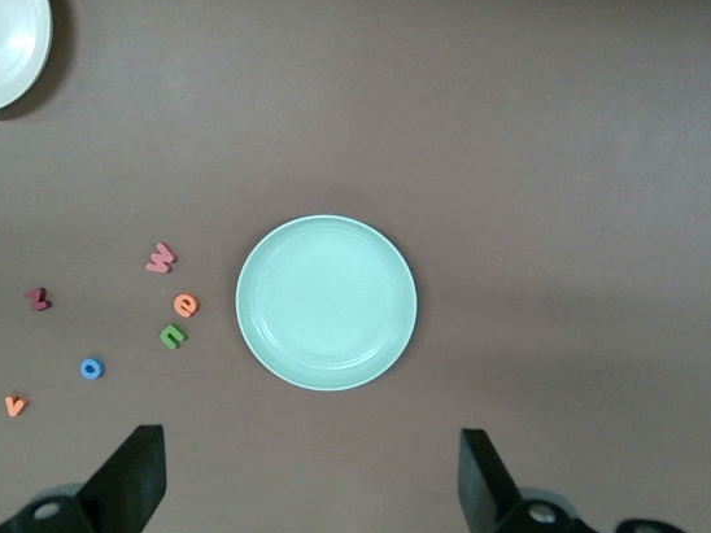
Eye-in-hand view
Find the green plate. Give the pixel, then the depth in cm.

[327, 304], 57.1 cm

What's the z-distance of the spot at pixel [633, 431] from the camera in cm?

58.7

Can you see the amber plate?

No.

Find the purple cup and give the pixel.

Not visible.

